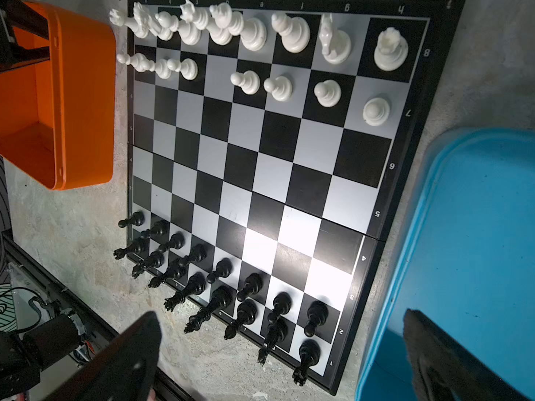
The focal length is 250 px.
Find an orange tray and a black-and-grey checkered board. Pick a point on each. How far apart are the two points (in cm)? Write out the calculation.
Orange tray: at (55, 92), depth ≈ 24.9 cm
Black-and-grey checkered board: at (271, 179), depth ≈ 20.1 cm
Gap in the image plane ≈ 23.6 cm
Depth gap = 24.9 − 20.1 = 4.8 cm
Distance = √(gap in the image plane² + depth gap²) = √(23.6² + 4.8²) = 24.1 cm
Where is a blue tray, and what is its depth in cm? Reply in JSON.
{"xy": [507, 267], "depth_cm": 15.2}
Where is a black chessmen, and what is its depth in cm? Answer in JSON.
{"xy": [310, 352], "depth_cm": 20.4}
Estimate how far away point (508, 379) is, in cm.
16.2
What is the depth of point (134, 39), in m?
0.244
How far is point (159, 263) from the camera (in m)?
0.277
